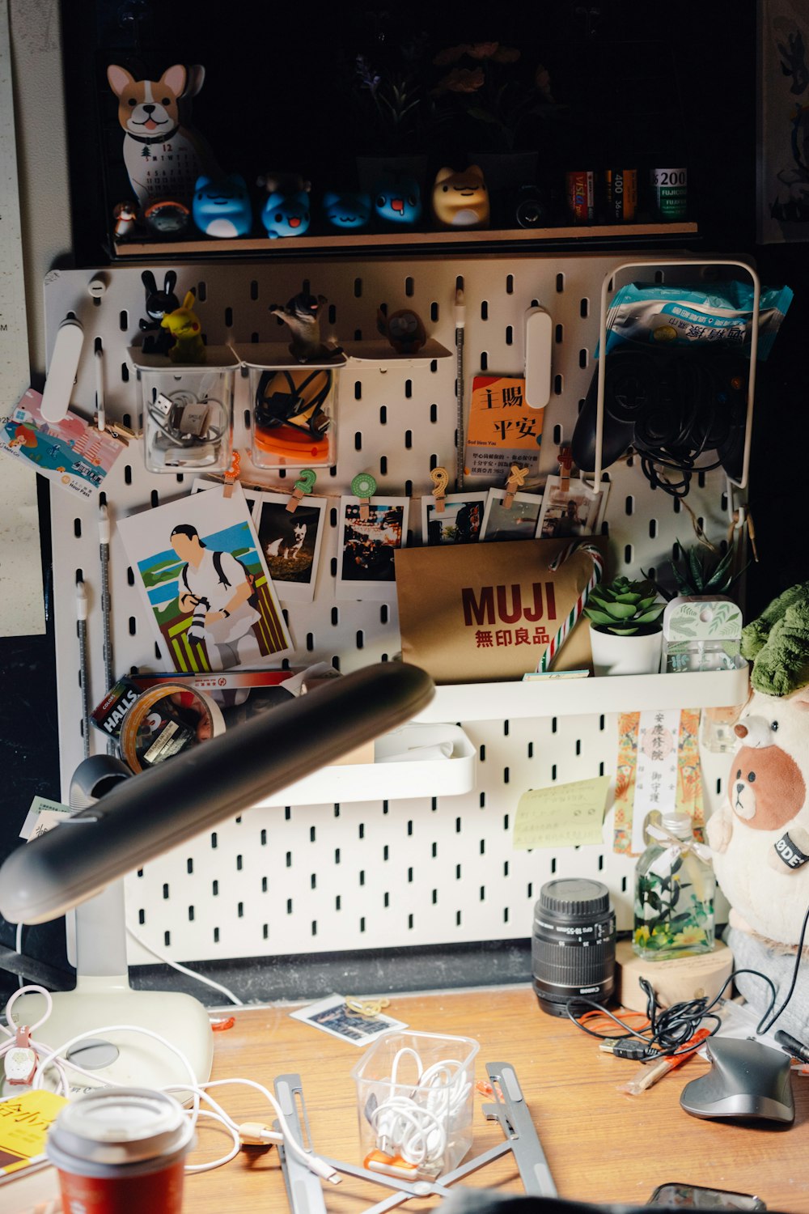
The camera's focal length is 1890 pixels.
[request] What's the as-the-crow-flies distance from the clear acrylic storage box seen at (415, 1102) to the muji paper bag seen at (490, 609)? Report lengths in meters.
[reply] They're about 0.39 meters apart.
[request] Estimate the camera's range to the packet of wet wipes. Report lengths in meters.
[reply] Looks like 1.45 meters.
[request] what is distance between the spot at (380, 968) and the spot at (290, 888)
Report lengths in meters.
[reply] About 0.11 meters.
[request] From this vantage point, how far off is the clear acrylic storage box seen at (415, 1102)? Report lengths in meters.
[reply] About 1.37 meters.
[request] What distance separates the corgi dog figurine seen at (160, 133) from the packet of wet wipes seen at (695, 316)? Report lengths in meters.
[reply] I'd say 0.43 meters.
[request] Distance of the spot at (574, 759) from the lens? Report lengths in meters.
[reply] The spot at (574, 759) sits about 1.57 meters away.
